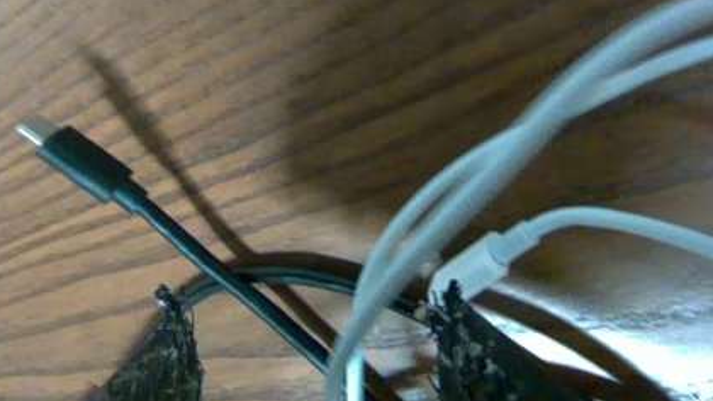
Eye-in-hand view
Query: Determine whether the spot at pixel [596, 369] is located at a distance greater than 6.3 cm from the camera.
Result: yes
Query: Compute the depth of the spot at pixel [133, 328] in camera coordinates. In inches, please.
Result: approx. 6.2 in
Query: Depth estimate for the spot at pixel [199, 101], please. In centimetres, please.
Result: approx. 13.1 cm
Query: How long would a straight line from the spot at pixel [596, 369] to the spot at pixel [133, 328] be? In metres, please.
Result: approx. 0.119 m
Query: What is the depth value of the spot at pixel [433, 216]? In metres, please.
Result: approx. 0.118 m
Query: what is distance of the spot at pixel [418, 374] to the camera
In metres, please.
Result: approx. 0.127 m
